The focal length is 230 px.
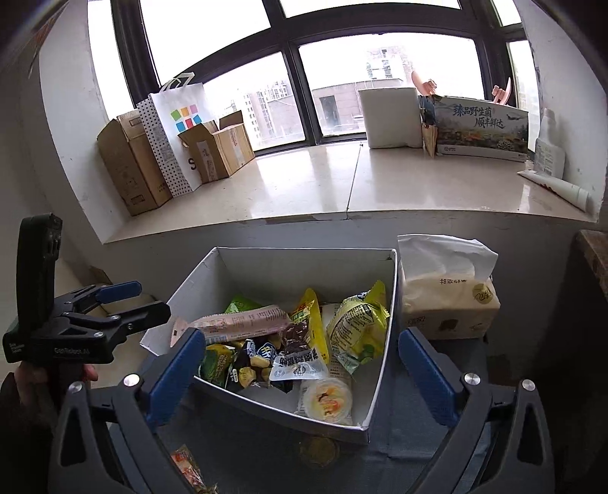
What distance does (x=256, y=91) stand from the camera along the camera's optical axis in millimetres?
726

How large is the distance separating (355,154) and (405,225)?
35.8 centimetres

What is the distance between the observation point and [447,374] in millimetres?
67

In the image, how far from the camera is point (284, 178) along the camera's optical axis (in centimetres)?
54.8

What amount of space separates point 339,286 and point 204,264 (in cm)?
21.7

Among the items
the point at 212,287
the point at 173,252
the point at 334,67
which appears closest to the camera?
the point at 212,287

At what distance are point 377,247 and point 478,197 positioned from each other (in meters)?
0.206

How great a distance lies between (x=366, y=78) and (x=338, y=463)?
979 mm

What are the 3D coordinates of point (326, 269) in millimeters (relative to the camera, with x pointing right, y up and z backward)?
(37, -8, -319)

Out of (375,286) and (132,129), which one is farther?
(132,129)

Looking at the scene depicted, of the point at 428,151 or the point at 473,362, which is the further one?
the point at 428,151

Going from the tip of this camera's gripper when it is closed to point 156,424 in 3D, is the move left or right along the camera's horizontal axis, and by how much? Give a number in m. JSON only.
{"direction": "left", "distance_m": 0.050}

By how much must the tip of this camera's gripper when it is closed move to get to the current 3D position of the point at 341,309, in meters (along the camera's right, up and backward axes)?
(0.048, -0.017, -0.136)

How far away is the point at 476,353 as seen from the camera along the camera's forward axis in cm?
23.7

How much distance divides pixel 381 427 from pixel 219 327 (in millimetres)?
242

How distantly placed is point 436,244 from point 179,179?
0.794 m

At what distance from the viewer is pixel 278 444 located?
8.80 inches

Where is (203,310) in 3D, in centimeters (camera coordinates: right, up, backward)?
(-15.8, -7.8, -35.9)

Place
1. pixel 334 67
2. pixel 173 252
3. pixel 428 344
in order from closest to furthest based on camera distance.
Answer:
1. pixel 428 344
2. pixel 173 252
3. pixel 334 67

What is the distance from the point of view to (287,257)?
13.15 inches

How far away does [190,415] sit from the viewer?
0.883ft

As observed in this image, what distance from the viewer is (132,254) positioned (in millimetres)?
628

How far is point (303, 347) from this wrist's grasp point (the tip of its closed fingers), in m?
0.157

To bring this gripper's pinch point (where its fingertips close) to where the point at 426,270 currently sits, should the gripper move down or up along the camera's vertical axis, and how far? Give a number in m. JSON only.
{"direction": "up", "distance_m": 0.028}

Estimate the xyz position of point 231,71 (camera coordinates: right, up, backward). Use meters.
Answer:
(-0.271, 0.765, -0.670)

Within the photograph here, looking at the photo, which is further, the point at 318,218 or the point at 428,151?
the point at 428,151

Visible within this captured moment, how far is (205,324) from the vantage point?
0.948 feet
